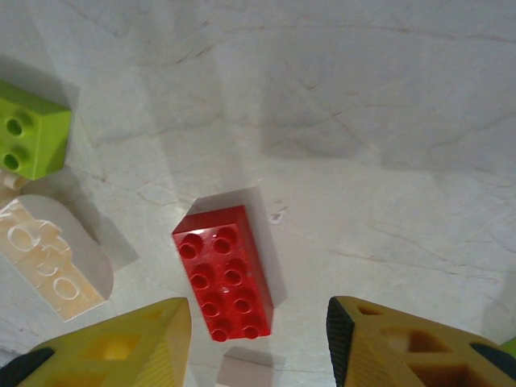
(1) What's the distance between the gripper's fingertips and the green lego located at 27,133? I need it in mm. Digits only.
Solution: 119
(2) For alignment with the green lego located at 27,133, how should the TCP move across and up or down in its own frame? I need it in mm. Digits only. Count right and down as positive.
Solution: (-96, -38)
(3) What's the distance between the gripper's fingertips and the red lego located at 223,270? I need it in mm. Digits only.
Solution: 51
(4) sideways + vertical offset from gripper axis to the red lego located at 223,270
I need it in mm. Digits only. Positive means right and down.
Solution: (-15, 21)
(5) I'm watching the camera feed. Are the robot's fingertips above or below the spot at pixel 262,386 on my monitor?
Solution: above
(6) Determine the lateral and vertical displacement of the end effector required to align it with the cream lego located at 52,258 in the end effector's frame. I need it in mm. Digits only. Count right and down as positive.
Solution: (-102, 25)
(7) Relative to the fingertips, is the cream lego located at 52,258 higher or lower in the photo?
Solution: higher
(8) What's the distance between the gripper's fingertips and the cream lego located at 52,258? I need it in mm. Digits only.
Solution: 120
